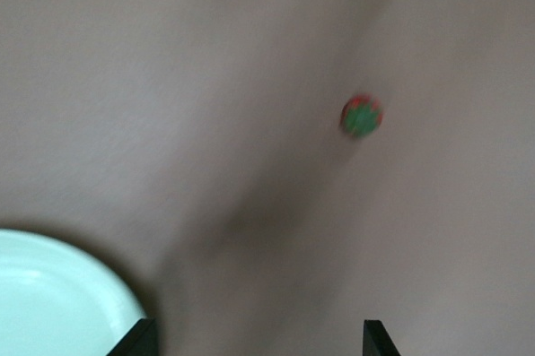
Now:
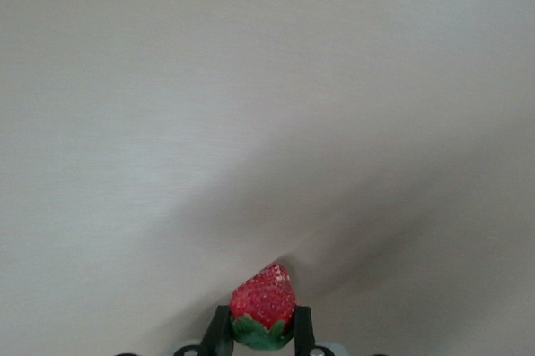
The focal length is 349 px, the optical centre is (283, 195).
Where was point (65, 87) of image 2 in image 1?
out of view
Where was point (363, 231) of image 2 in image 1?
[404, 21]
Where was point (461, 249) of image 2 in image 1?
[458, 18]
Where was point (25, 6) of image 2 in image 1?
out of view
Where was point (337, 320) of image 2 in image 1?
[404, 79]
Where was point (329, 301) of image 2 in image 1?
[397, 69]
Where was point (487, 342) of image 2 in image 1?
[485, 72]
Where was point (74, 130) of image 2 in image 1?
out of view
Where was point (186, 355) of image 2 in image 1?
on the gripper
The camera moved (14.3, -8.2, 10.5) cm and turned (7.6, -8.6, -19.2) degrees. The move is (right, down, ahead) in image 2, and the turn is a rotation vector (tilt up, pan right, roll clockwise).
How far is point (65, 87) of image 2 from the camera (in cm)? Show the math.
In image 1: out of view, so can't triangulate
Depth by eye ≈ 16.9 cm
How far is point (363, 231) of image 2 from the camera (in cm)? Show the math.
In image 1: (404, 21)
Lens distortion: small
Without the rotation = (404, 21) rotated by (-7.6, 8.6, 19.2) degrees = (504, 122)
Parallax in x = 504 − 363 = 141 px
Pixels from centre = 504 − 283 = 221 px
Depth = (focal length × move right − pixels from centre × move ahead) ÷ parallax = (349 × 14.3 − 221 × 10.5) ÷ 141 = (4990.7 − 2320.5) ÷ 141 = 2670.2 ÷ 141 = 18.9 cm
